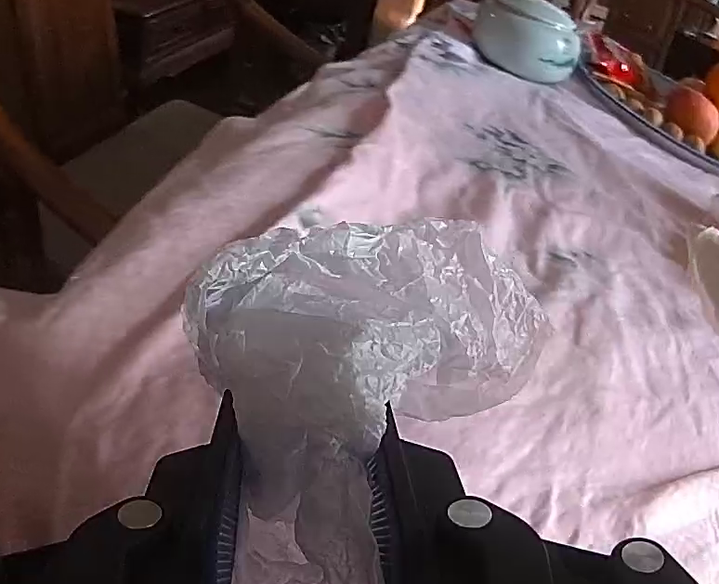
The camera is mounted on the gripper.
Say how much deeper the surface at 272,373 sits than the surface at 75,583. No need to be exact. 43 mm
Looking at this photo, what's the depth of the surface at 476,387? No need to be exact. 129 mm
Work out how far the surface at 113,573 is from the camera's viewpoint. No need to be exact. 64 mm
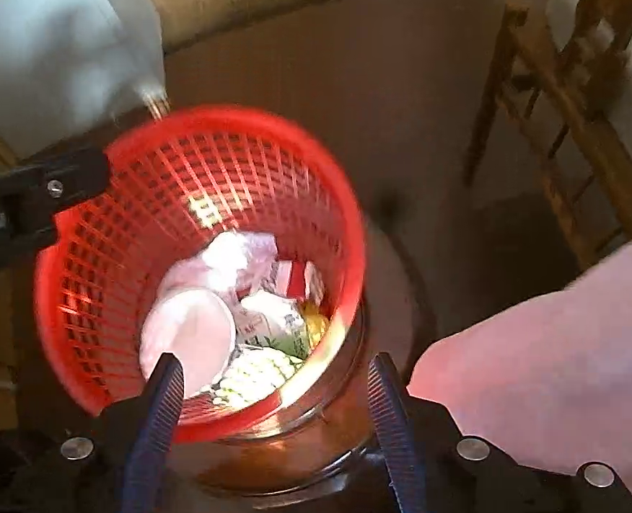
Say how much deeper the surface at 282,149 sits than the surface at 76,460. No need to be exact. 202 mm
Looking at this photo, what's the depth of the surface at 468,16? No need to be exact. 1107 mm
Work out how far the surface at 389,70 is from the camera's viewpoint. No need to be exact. 1037 mm
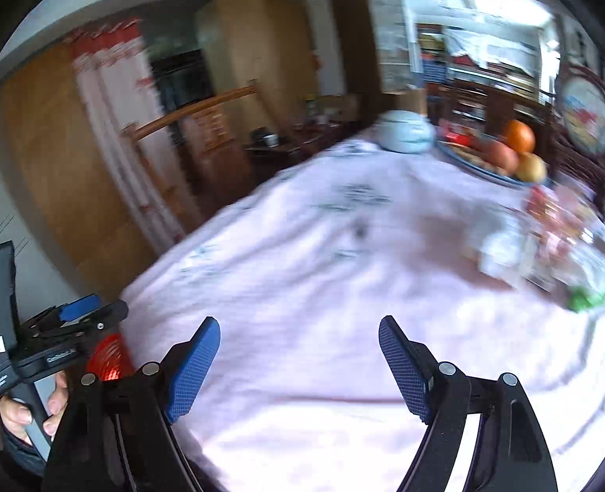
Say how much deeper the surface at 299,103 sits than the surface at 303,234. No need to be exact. 1766 mm
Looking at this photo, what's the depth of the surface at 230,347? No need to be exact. 211 mm
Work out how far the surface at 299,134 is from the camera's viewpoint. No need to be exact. 1884 mm
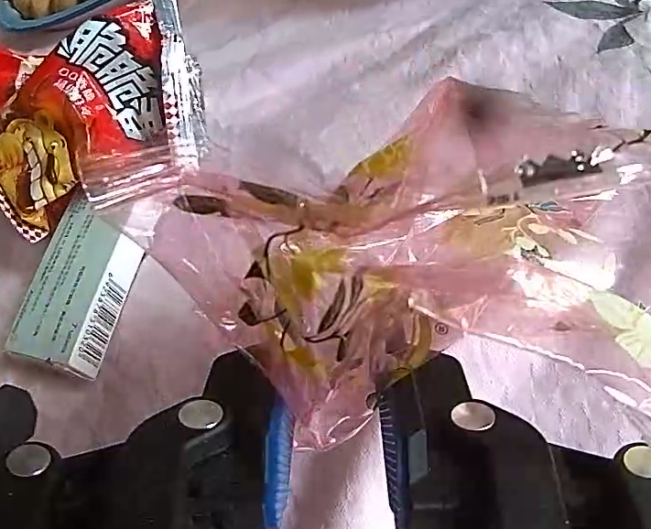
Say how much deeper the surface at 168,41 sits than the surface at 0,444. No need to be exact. 57 mm
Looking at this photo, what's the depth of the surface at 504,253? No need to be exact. 111 mm
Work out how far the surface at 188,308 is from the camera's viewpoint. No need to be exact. 199 mm
